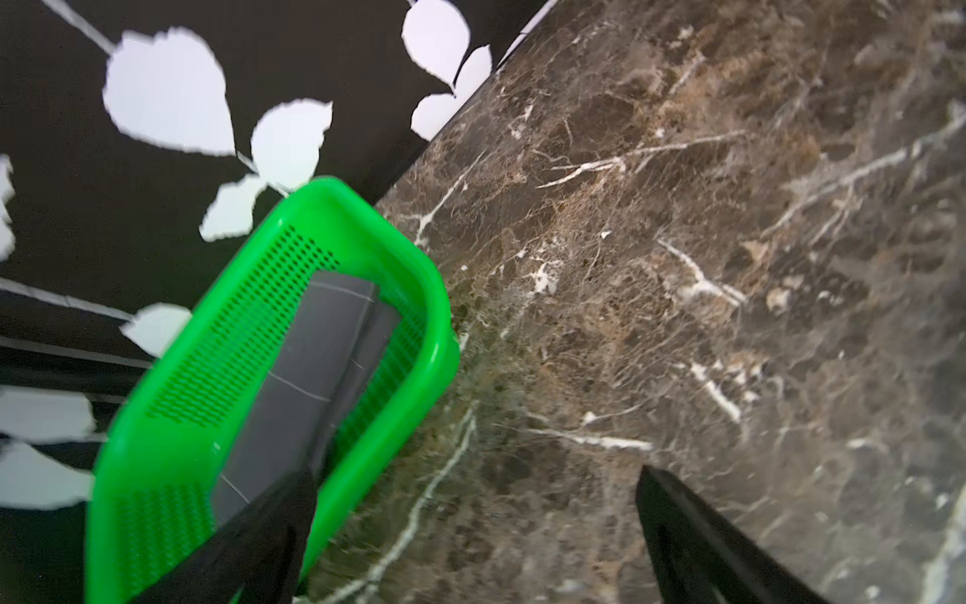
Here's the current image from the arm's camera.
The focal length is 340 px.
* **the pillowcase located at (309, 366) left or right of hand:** Left
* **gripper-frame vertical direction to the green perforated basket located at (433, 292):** Down
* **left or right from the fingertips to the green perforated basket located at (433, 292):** Left
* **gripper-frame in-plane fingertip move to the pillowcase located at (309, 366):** Left by 6.4 in and down by 4.7 in
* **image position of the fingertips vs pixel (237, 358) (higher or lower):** Lower
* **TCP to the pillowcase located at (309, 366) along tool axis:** 8.0 in
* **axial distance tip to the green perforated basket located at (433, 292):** 6.5 in
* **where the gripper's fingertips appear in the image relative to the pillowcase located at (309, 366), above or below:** Below
